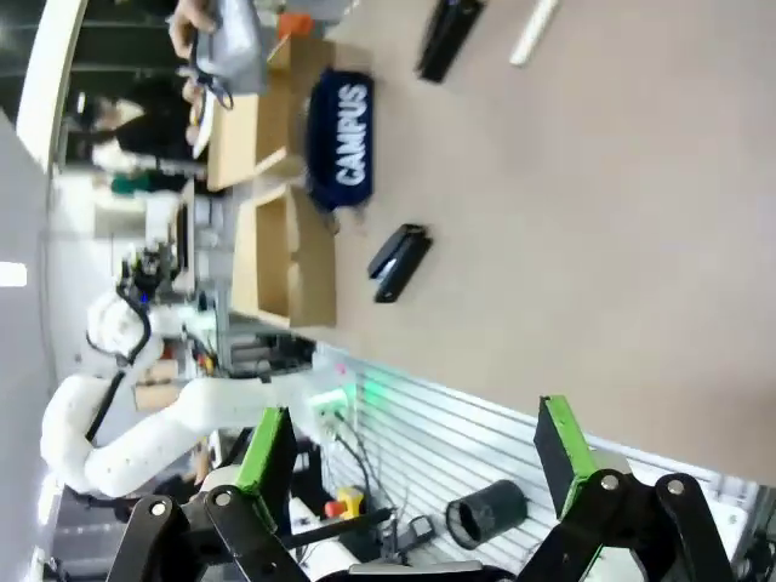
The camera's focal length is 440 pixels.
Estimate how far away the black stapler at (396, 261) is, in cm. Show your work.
True span ≈ 5.1 cm
Opposite edges: (380, 251), (412, 272)
Apparent span = √((412 − 380)² + (272 − 251)²) = 38 px
Depth = focal length × true span ÷ apparent span = 440 × 5.1 ÷ 38 = 59.1 cm
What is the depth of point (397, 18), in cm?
55.3
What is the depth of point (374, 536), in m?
0.954
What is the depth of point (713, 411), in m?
0.254
